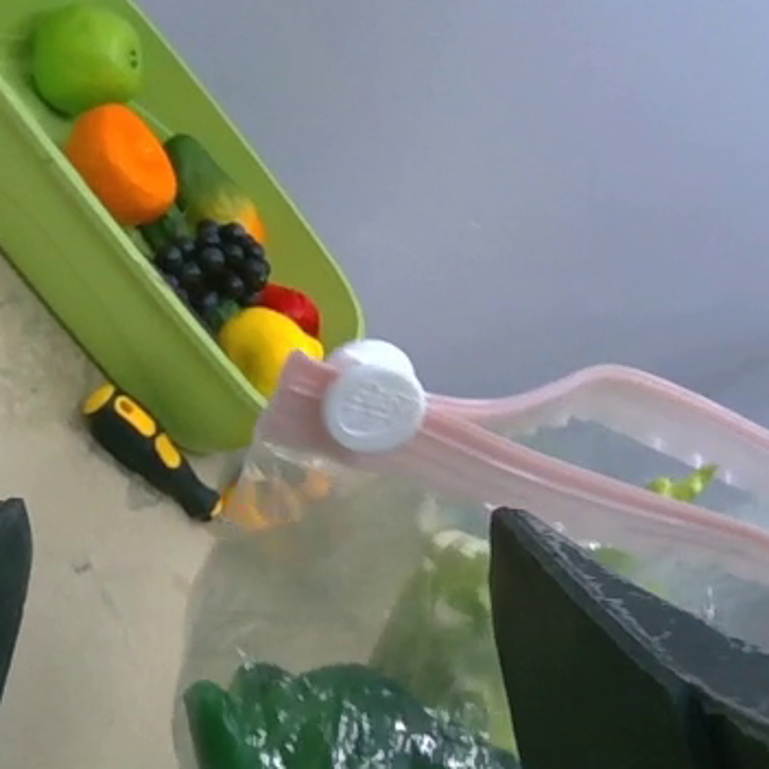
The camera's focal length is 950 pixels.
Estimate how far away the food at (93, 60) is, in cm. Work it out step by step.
Physical size ≈ 7.6 cm
Endpoints: (31, 60), (140, 60)
Apparent size = 140 − 31 = 109 px
Distance from the camera = focal length × physical size ÷ apparent size = 950 × 7.6 ÷ 109 = 66.2 cm
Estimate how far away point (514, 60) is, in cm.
80.4
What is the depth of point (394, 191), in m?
0.867
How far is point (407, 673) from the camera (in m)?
0.201
